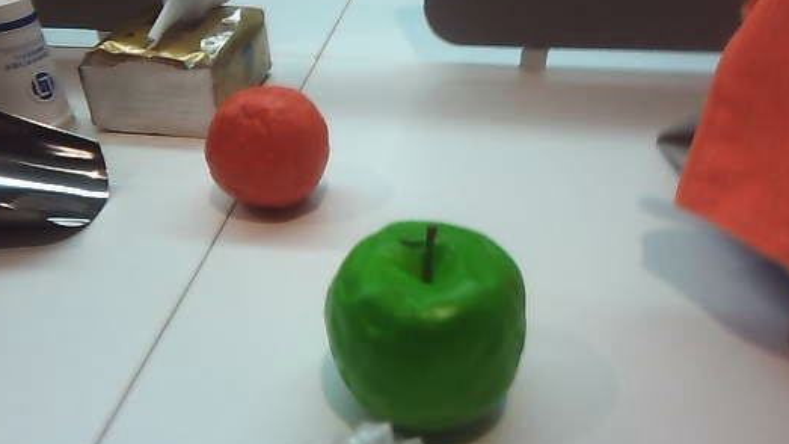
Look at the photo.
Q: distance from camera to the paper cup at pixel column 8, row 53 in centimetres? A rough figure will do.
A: From the lens, the paper cup at pixel column 8, row 53 is about 46 cm away.
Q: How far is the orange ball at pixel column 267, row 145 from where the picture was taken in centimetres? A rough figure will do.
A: The photo places the orange ball at pixel column 267, row 145 at a depth of 38 cm.
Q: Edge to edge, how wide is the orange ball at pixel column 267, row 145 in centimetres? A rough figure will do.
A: To fit around the orange ball at pixel column 267, row 145, the fingers should spread 7 cm.
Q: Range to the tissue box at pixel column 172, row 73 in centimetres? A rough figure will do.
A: The depth of the tissue box at pixel column 172, row 73 is 48 cm.
